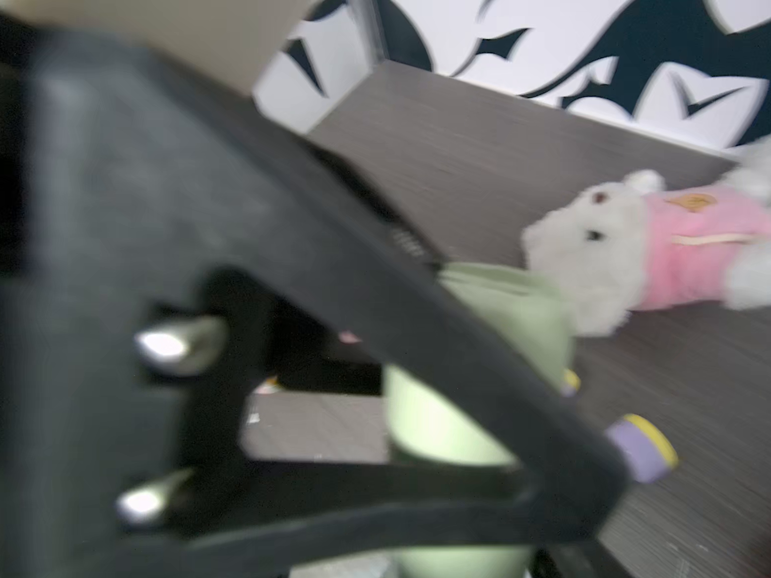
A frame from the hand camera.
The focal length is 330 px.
**How much do the fingers need to go left or right to get in line with the pink plush toy in cm? Answer in a sentence.**
I'd say 19.2 centimetres right.

**How far forward is the pink plush toy, measured from the fingertips along where the gripper points in cm? Tell me briefly.**
Around 21.2 centimetres to go.

